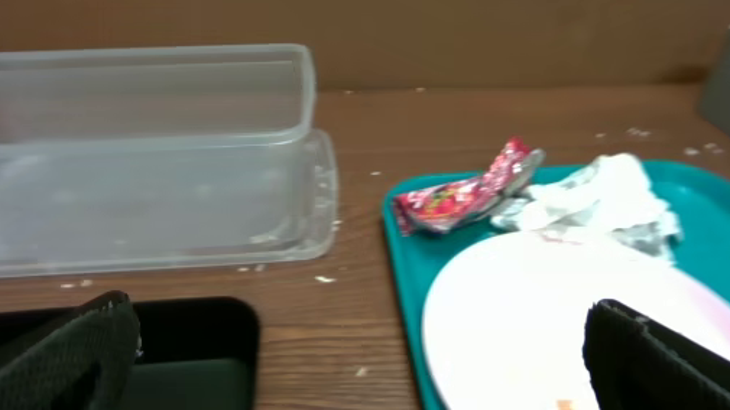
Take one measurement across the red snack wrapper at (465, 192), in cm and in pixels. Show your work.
Real size ≈ 13.5 cm
Edges: (399, 226), (542, 154)
Size in pixels = √((542 − 399)² + (226 − 154)²) = 160 px
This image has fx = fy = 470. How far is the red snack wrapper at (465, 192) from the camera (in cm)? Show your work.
Distance = focal length × real size / size in pixels = 470 × 13.5 / 160 = 39.7 cm
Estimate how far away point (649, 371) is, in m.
0.07
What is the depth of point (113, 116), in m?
0.45
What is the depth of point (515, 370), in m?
0.26
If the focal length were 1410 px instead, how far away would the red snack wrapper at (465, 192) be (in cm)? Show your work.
Distance = focal length × real size / size in pixels = 1410 × 13.5 / 160 = 119.0 cm
